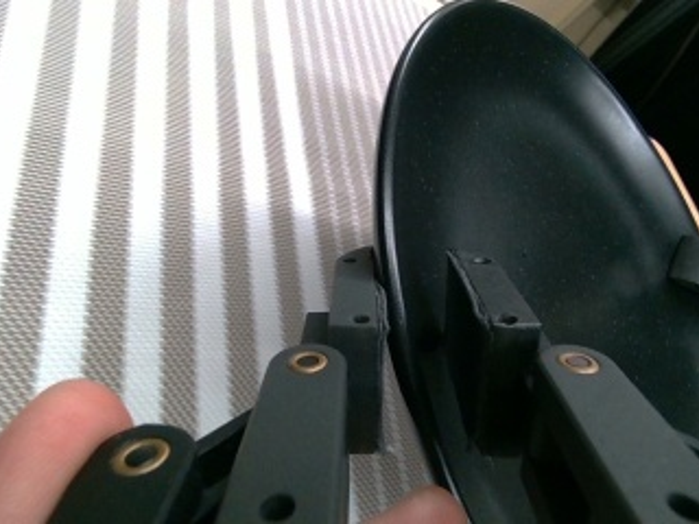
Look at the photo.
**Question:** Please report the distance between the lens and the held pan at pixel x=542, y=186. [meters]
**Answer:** 0.197 m

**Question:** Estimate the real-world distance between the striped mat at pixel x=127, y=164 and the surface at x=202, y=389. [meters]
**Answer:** 0.091 m

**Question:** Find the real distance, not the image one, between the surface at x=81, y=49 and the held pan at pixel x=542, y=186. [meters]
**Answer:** 0.199 m

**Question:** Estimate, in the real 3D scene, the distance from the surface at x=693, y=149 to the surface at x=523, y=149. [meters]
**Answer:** 1.514 m

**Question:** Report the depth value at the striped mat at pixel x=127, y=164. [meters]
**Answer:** 0.186 m

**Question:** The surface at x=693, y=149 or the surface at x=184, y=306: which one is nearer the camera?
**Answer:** the surface at x=184, y=306

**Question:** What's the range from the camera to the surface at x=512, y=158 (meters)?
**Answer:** 0.190 m

